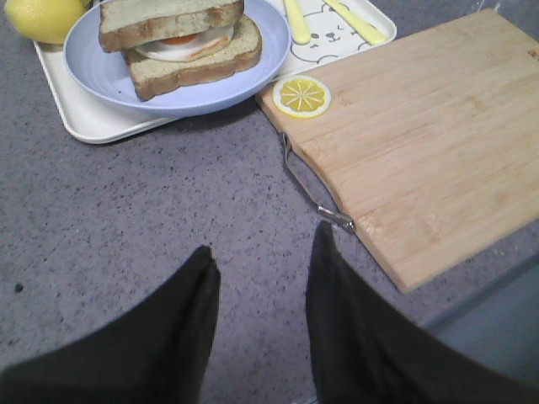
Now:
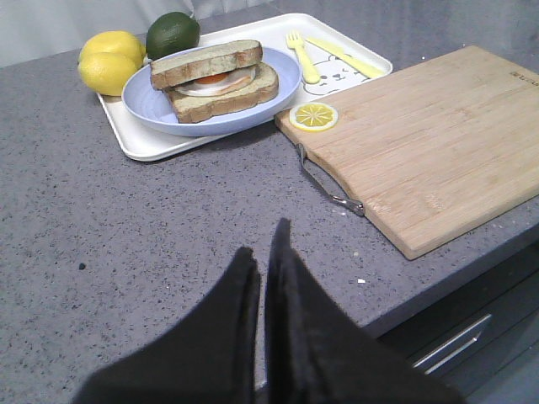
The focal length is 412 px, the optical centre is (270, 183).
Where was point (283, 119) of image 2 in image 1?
[265, 98]
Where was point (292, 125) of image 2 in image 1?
[276, 107]
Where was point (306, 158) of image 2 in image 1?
[290, 151]
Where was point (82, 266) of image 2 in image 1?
[19, 287]
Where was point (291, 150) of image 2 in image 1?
[273, 137]
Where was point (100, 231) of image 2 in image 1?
[40, 239]
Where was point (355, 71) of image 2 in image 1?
[352, 31]
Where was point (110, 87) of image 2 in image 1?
[48, 36]
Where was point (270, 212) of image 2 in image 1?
[246, 222]
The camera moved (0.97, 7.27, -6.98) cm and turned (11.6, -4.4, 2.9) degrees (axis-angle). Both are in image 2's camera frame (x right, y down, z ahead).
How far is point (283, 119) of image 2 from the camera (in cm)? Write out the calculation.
Same point in image 1: (265, 98)
Lens distortion: small
Corrected for the turn = (265, 98) rotated by (-11.6, 4.4, -2.9) degrees = (294, 182)
Parallax in y = 182 - 119 = 63 px
Pixels from centre = 182 - 183 = -1 px
Depth = (focal length × move down - pixels from centre × move ahead) / parallax = (412 × 7.27 - (-1) × (-6.98)) / 63 = (2995.24 - 6.98) / 63 = 2988.26 / 63 = 47.4 cm
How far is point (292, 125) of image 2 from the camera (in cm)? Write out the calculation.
Same point in image 1: (276, 107)
Lens distortion: small
Corrected for the turn = (276, 107) rotated by (-11.6, 4.4, -2.9) degrees = (306, 190)
Parallax in y = 190 - 125 = 65 px
Pixels from centre = 190 - 183 = 7 px
Depth = (focal length × move down - pixels from centre × move ahead) / parallax = (412 × 7.27 - 7 × (-6.98)) / 65 = (2995.24 - (-48.86)) / 65 = 3044.1 / 65 = 46.8 cm
